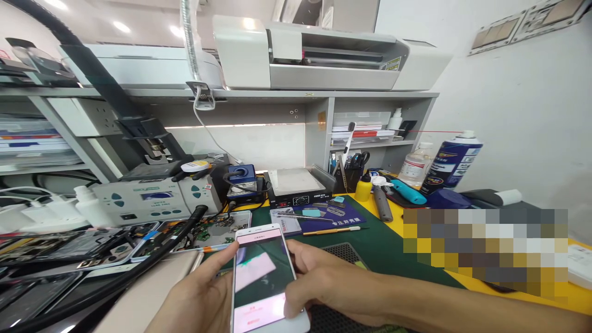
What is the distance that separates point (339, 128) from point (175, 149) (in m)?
0.402

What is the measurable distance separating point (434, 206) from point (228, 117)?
641 mm

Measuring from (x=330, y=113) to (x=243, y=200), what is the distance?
1.195ft

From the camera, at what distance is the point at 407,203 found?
0.362 metres

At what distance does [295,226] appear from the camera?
0.992ft

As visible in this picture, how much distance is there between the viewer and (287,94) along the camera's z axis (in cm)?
32.9

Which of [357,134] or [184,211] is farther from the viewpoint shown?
[357,134]

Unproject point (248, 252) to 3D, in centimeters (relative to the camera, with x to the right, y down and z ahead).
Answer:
(-6.0, 14.9, 19.4)

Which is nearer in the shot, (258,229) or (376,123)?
(258,229)

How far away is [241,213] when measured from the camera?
1.121 feet

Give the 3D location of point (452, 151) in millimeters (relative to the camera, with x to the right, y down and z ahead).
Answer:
(368, -48, 344)

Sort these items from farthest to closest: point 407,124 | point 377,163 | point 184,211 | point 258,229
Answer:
point 377,163 → point 407,124 → point 184,211 → point 258,229

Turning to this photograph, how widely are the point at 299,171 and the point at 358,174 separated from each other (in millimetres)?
182

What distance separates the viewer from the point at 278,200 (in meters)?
0.353

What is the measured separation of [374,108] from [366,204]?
402 millimetres

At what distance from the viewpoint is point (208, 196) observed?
1.020ft

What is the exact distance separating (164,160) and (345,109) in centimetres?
52.2

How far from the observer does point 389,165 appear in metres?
0.589

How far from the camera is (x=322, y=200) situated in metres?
0.389

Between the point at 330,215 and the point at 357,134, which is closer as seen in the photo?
the point at 330,215

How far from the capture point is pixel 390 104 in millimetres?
481

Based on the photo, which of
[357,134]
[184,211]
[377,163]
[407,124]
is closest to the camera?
[184,211]

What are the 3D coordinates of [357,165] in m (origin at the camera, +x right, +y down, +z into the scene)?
(0.165, -0.005, 0.382)
